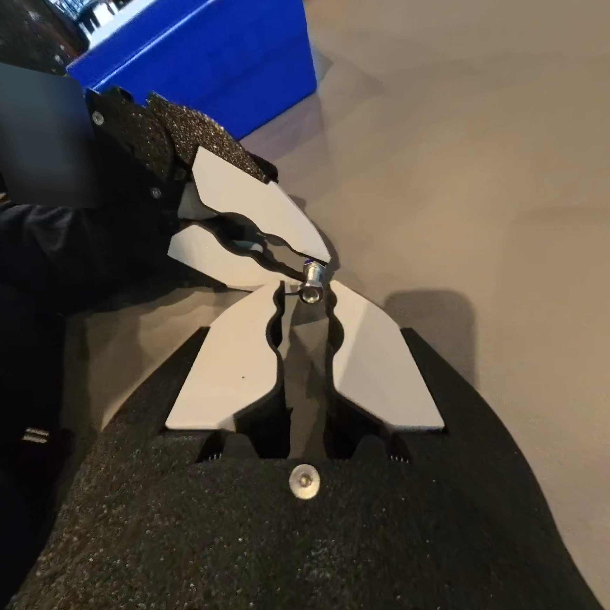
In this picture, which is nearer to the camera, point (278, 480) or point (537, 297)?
point (278, 480)

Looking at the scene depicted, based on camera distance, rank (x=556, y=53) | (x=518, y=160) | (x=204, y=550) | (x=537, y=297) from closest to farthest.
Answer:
(x=204, y=550), (x=537, y=297), (x=518, y=160), (x=556, y=53)

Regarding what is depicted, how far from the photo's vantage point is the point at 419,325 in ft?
0.483

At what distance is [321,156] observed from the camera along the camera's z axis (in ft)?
0.801

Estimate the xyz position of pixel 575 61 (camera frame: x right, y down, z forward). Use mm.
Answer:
(197, -178, 187)

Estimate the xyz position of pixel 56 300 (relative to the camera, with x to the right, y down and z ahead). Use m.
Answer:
(-0.238, -0.005, 0.245)

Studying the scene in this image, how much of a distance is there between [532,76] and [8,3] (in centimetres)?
406.9

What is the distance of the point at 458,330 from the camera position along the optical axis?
0.455ft

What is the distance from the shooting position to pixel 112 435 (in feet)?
0.197

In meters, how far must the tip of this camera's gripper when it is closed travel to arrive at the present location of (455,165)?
0.148

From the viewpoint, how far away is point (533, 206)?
15.3 cm

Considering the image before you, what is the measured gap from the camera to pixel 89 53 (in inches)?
13.06

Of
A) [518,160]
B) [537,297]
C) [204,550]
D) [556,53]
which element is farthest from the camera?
[556,53]

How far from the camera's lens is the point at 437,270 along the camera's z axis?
157 millimetres

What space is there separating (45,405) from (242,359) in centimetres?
23.9

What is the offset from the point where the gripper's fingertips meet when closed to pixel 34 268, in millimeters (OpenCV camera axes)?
(-238, -21, 83)

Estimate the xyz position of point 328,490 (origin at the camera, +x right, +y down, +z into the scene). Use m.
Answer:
(0.004, 0.034, 0.047)

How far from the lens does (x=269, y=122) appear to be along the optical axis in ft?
0.999

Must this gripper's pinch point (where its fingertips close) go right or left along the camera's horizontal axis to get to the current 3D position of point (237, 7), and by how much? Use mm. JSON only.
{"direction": "left", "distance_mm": 56}

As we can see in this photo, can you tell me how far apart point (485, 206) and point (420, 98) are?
0.139m

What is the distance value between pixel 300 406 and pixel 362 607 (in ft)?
0.385

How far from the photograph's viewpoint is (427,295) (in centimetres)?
15.3

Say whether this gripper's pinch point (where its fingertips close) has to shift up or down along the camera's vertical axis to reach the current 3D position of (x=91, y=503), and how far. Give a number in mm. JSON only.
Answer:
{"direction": "down", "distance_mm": 48}

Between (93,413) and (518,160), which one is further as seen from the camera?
(93,413)

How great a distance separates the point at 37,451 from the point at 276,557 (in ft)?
0.834

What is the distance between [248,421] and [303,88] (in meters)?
0.349
